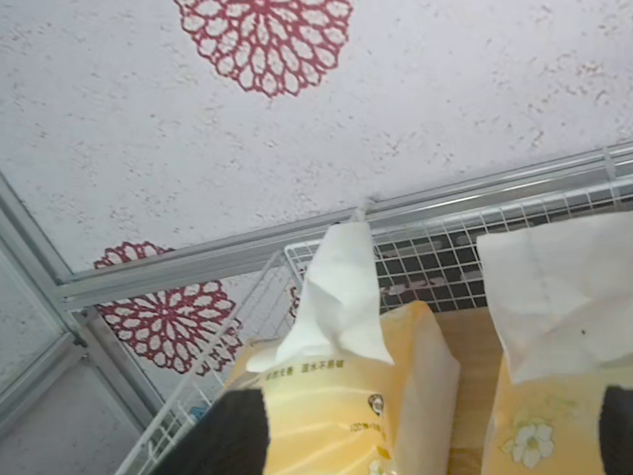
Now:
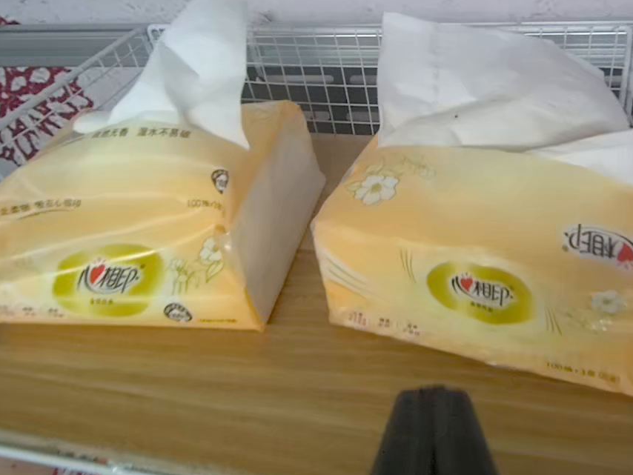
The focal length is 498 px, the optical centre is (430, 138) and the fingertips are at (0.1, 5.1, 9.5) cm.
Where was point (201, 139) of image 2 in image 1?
[354, 365]
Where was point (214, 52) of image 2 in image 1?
[351, 278]
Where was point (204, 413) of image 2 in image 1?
out of view
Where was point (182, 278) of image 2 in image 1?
out of view
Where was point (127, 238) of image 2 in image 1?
[303, 471]
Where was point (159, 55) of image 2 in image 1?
[308, 291]
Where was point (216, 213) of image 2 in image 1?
[377, 435]
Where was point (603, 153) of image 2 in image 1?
out of view
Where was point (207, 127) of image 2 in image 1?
[356, 351]
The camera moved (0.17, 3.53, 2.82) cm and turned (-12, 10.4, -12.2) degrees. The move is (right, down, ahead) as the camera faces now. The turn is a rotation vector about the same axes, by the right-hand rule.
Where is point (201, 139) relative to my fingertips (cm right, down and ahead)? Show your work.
Same point in image 1: (354, 365)
Lens distortion: small, but non-square pixels can throw off triangulation
Depth ~ 20.7 cm
Right of the camera = (x - centre x) * depth / focal length = (201 - 430) * 20.7 / 498 = -9.5 cm
Down from the camera = (y - centre y) * depth / focal length = (139 - 138) * 20.7 / 498 = 0.0 cm
Offset = (right, down, depth) - fingertips = (-9.5, 0.0, 20.7) - (0.1, 5.1, 9.5) = (-9.6, -5.1, 11.2) cm
Would closing now pinch that exact spot? no
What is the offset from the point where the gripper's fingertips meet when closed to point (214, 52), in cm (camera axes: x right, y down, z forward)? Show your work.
Same point in image 1: (351, 278)
Lens distortion: small, but non-square pixels can throw off triangulation
Depth ~ 22.3 cm
Right of the camera ~ -9.7 cm
Down from the camera ~ -3.6 cm
Offset = (right, down, depth) - fingertips = (-9.7, -3.6, 22.3) - (0.1, 5.1, 9.5) = (-9.8, -8.7, 12.8) cm
Would closing now pinch that exact spot? no
